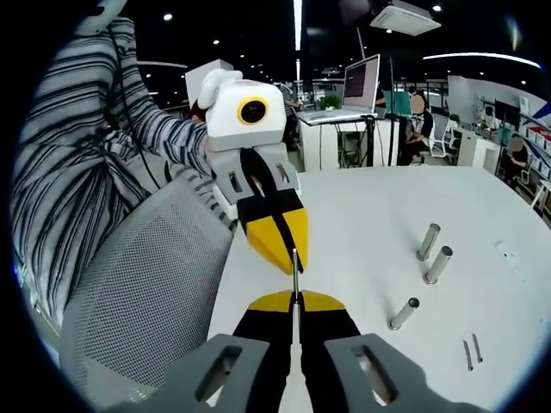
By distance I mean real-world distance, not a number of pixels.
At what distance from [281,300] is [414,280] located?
23.0 centimetres

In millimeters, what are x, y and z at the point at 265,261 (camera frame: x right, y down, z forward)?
(-35, 83, 290)

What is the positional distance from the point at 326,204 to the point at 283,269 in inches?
11.79

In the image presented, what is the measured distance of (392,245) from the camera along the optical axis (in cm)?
27.7

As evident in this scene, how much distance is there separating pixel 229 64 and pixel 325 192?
15.547 feet

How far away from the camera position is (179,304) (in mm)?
204

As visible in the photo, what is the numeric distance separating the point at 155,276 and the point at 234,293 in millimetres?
121

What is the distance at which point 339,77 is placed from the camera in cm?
370.1

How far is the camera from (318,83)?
379.7cm

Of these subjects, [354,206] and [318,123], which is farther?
[318,123]

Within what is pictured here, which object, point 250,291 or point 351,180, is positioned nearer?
point 250,291

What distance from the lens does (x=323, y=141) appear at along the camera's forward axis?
199.8 cm

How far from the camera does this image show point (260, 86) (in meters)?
0.126

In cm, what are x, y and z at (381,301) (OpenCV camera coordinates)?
(12.7, 12.1, 19.8)

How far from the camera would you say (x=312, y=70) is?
3.600 metres

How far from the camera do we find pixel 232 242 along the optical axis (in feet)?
1.113

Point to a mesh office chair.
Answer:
[146,292]

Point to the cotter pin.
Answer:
(294, 277)

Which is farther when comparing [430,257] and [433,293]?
[430,257]
